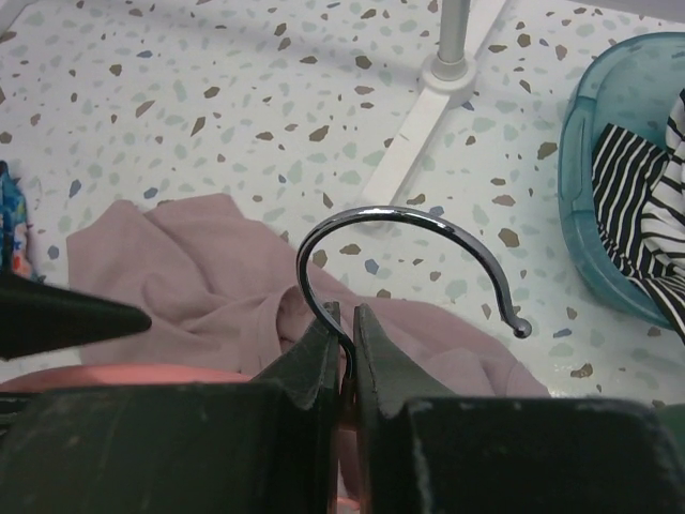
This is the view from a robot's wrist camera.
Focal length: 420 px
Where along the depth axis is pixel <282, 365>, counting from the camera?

8.9 cm

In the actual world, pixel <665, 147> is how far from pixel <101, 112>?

59.2 cm

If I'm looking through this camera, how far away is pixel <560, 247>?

38.1 cm

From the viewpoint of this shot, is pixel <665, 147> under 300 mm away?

nope

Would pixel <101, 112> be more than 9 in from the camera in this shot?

yep

